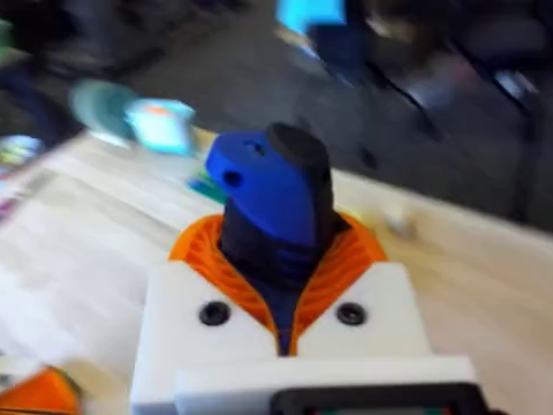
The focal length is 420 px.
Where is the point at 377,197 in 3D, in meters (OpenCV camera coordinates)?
(0.191, -0.019, 0.800)

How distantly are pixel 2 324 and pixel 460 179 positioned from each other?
218.1cm

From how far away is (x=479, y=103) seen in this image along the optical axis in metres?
2.813

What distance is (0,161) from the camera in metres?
1.058

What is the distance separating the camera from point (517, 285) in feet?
1.972

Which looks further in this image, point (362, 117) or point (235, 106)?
point (235, 106)

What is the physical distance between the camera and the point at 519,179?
2234 millimetres

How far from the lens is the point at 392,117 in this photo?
2900 millimetres

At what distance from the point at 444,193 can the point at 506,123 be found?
87.3 centimetres

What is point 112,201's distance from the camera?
2.891 feet

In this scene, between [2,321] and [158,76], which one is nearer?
[2,321]

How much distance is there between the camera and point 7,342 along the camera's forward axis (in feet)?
1.988

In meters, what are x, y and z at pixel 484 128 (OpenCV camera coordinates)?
(1.317, -0.501, 2.659)

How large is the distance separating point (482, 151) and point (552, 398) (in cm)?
225.5

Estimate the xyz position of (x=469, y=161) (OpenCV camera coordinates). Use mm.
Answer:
(1098, -260, 2394)

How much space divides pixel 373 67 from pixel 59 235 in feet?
6.019

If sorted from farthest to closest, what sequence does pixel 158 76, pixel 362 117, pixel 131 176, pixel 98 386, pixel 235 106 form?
1. pixel 158 76
2. pixel 235 106
3. pixel 362 117
4. pixel 131 176
5. pixel 98 386

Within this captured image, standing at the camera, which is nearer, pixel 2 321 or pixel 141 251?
pixel 2 321

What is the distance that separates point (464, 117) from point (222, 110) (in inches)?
69.41

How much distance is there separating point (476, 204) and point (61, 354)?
2022 mm

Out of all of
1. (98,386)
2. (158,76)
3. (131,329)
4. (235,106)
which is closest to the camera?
(98,386)

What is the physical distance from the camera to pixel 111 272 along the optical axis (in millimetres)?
703

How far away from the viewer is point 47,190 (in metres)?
0.943
